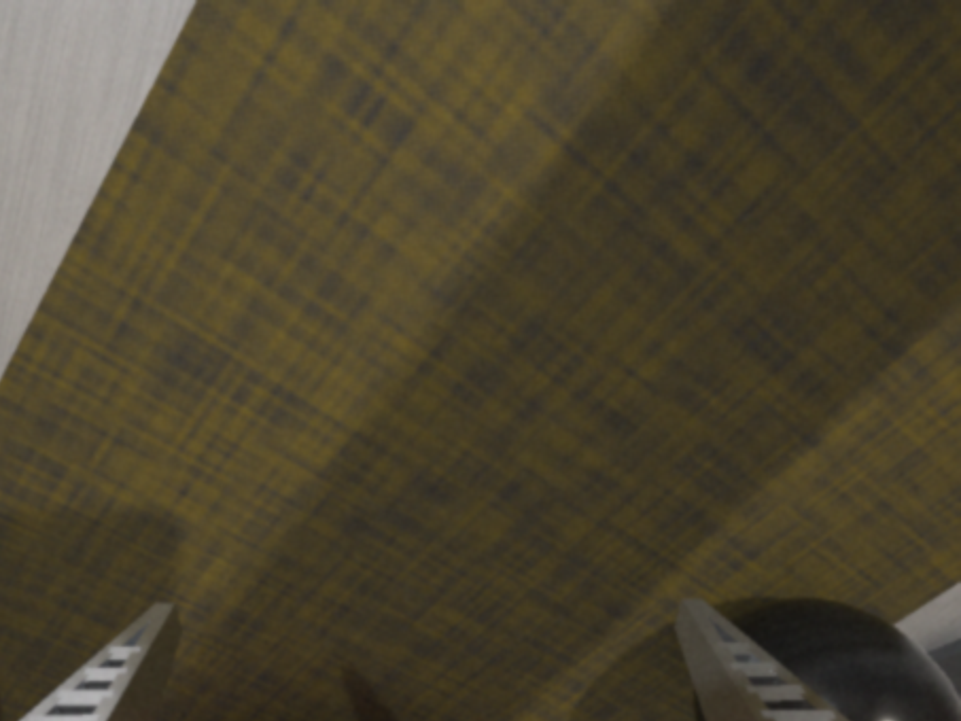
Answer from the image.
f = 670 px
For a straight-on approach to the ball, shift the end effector 90 mm right and 24 mm down.
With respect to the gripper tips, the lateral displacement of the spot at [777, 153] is 63 mm right.
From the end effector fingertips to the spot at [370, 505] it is 41 mm.
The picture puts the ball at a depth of 138 mm.
